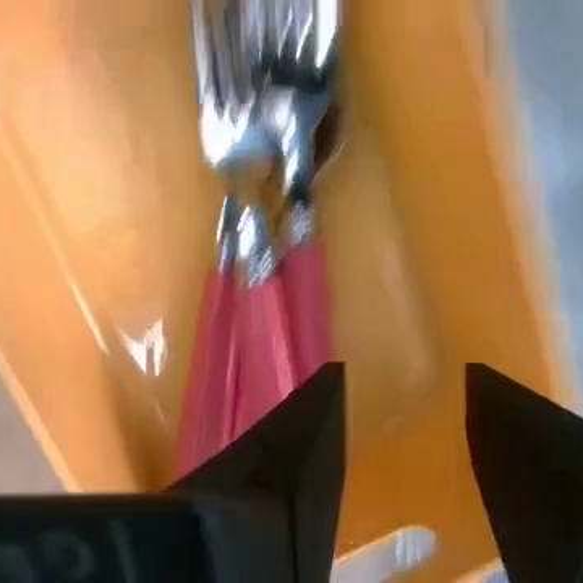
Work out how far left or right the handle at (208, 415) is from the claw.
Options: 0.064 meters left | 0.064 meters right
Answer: 0.064 meters left
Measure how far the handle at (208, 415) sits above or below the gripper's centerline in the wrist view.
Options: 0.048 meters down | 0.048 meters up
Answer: 0.048 meters down
